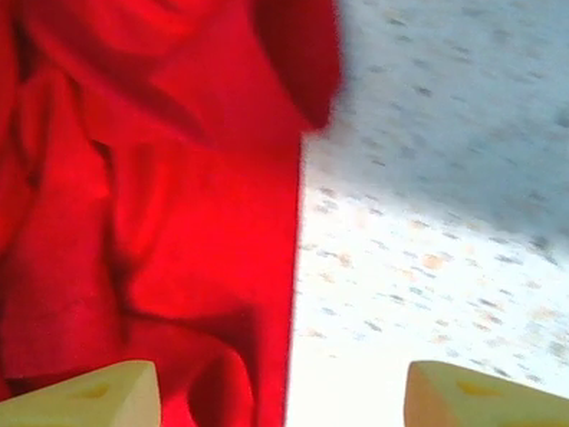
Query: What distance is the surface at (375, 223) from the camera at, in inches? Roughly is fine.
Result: 6 in
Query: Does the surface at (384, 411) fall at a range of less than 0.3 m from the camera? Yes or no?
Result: yes
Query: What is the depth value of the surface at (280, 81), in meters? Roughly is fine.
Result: 0.15 m
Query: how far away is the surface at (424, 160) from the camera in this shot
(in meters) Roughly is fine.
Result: 0.15 m
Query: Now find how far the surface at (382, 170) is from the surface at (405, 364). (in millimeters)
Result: 53 mm
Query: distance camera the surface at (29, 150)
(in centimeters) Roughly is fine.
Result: 18 cm
